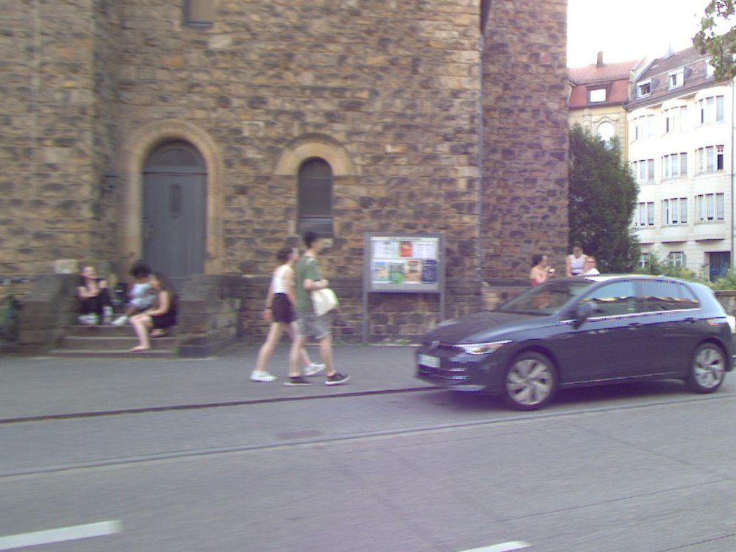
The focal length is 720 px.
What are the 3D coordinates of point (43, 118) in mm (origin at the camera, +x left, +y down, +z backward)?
(5260, -2505, -13084)

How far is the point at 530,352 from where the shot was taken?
7.67m

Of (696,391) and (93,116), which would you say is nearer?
(696,391)

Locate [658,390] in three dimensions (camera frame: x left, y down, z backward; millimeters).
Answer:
(-3511, 1344, -8271)

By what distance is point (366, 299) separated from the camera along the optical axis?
1365 centimetres

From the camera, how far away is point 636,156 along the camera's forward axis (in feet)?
189

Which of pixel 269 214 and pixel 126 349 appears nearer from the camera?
pixel 126 349

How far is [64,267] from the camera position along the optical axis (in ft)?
42.8

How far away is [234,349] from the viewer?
477 inches

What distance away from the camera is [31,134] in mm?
13106

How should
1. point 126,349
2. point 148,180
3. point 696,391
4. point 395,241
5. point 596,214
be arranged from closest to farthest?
point 696,391 → point 126,349 → point 395,241 → point 148,180 → point 596,214

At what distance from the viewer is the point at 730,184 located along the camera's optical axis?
4876 centimetres

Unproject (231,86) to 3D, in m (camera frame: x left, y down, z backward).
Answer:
(2.45, -3.35, -13.93)

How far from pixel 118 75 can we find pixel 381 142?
4831mm

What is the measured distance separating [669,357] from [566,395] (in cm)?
141

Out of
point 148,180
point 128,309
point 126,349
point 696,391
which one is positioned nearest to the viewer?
point 696,391

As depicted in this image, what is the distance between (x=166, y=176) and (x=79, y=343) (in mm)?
3648

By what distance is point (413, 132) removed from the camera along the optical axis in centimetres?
1364

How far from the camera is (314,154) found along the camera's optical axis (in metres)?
14.1

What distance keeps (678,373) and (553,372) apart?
1.97m

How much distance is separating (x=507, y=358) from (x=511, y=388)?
12.5 inches

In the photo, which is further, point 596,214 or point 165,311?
point 596,214

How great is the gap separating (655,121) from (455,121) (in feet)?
160
